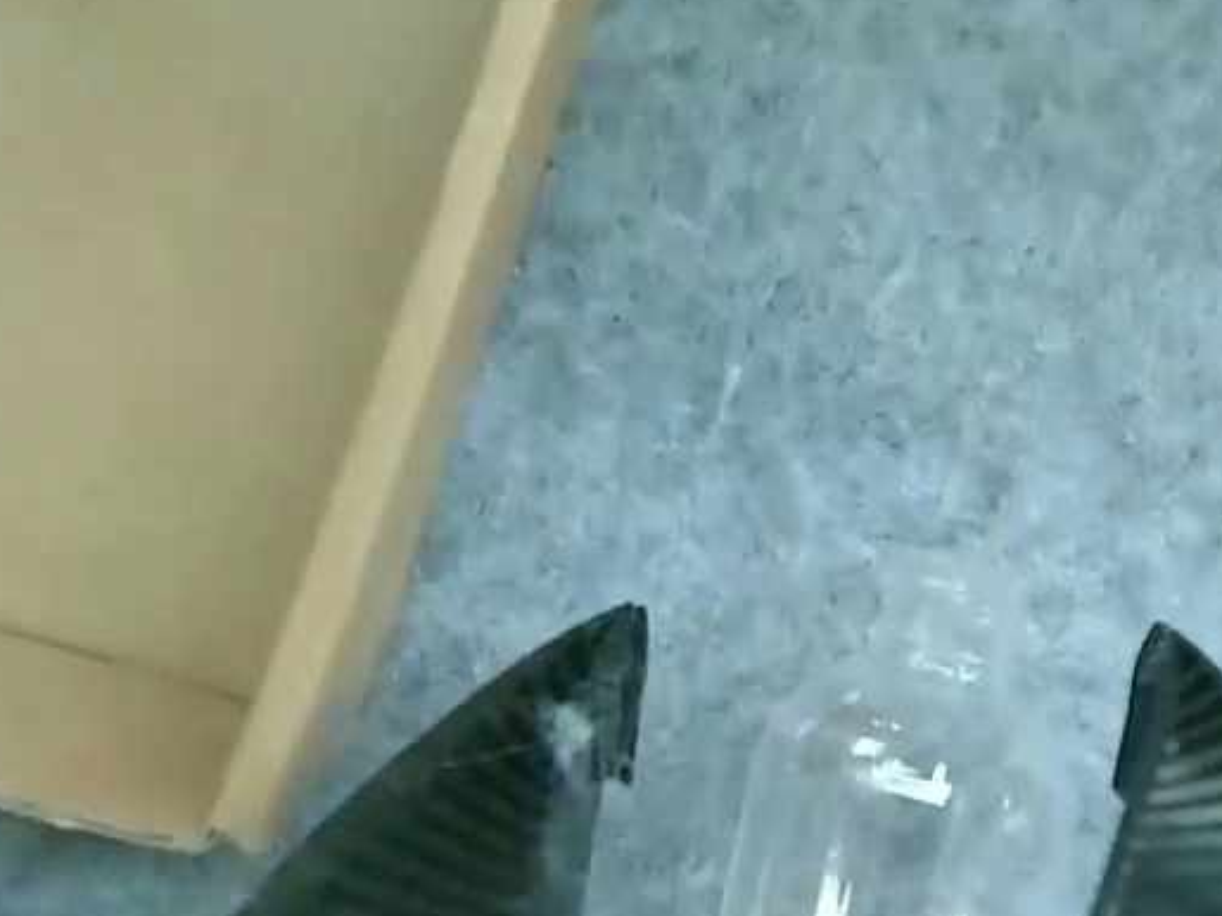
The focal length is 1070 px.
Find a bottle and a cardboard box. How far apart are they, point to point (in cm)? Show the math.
Bottle: pixel (895, 872), depth ≈ 15.8 cm
Cardboard box: pixel (262, 93), depth ≈ 15.1 cm
Difference in the image plane ≈ 14.4 cm
Depth difference = 15.8 − 15.1 = 0.7 cm
Straight-line distance = √(difference in the image plane² + depth difference²) = √(14.4² + 0.7²) = 14.4 cm
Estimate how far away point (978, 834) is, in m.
0.159
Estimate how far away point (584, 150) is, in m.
0.157
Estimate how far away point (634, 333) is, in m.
0.156
